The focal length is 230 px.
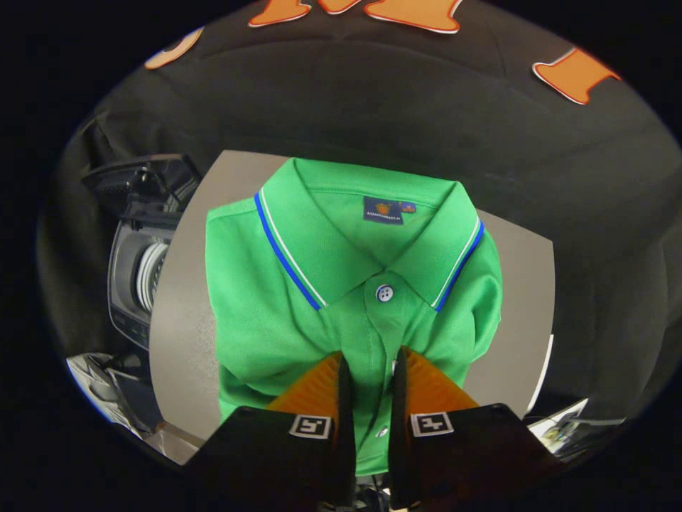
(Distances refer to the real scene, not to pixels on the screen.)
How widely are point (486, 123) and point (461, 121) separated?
0.212 feet

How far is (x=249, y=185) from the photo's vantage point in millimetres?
257

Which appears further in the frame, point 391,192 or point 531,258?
point 531,258

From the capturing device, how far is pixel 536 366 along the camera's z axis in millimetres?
206

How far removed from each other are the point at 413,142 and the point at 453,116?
0.150 m

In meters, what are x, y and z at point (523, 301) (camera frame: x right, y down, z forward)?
(0.242, 0.069, 0.237)

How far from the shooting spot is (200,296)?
0.215m

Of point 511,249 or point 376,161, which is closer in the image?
point 511,249

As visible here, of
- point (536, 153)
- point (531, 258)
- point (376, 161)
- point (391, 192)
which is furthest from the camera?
point (376, 161)

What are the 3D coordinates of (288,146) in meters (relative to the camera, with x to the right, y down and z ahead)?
(-0.180, -0.404, 0.664)

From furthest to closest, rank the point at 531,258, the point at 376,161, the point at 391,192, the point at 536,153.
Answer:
1. the point at 376,161
2. the point at 536,153
3. the point at 531,258
4. the point at 391,192

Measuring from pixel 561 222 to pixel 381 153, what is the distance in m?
0.761

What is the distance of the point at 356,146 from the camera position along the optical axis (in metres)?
0.618

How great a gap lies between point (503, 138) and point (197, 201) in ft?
2.188

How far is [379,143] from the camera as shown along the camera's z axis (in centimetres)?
58.6

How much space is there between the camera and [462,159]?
545 millimetres

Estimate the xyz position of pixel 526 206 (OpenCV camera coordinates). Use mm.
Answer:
(643, -214, 615)

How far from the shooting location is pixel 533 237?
0.868 feet

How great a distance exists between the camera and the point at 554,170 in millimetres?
409

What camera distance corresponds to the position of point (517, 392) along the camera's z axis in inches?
7.74

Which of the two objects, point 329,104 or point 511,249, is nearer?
point 511,249

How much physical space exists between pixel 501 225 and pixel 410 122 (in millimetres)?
413

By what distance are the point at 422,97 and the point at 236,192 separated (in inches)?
18.74
